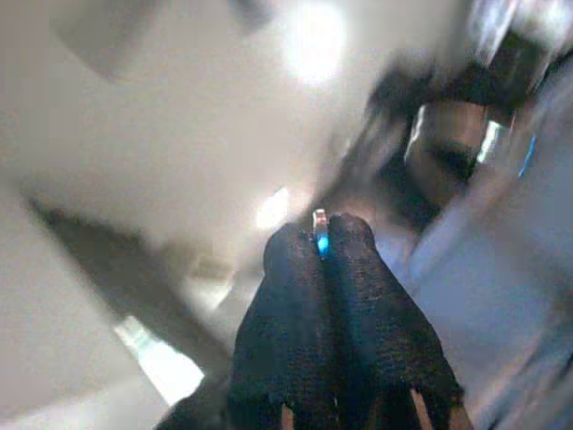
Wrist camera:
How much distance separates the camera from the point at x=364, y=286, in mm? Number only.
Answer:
66
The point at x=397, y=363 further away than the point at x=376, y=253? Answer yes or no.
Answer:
No
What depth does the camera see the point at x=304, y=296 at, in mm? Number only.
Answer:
66
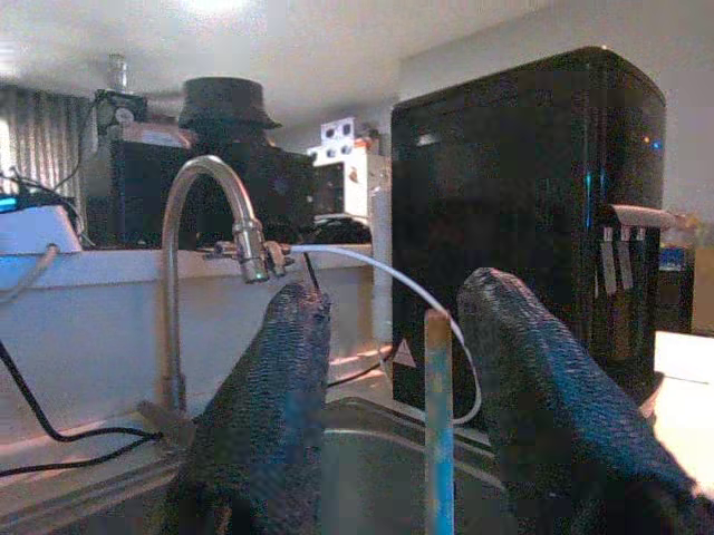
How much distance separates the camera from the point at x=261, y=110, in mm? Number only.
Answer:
750
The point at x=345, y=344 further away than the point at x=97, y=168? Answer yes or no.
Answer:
Yes
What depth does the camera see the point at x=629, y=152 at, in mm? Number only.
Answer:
502
